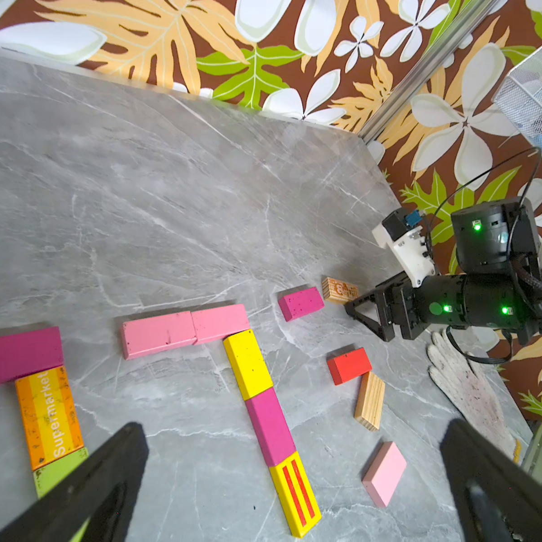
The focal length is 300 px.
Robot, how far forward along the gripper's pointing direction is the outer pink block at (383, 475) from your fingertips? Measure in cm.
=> About 14.4 cm, forward only.
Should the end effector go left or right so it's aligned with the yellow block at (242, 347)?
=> Looks like left.
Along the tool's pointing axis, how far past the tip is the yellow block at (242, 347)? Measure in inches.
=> It's 7.3 in.
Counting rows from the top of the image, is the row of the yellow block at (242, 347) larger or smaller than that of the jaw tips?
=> The row number is smaller for the yellow block at (242, 347).
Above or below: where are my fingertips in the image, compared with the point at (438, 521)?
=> In the image, the fingertips are above the point at (438, 521).
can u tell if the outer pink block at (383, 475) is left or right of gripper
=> Right.
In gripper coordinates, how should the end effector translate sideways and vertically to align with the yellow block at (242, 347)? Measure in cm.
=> Move the gripper 5.2 cm left and 12.3 cm down.
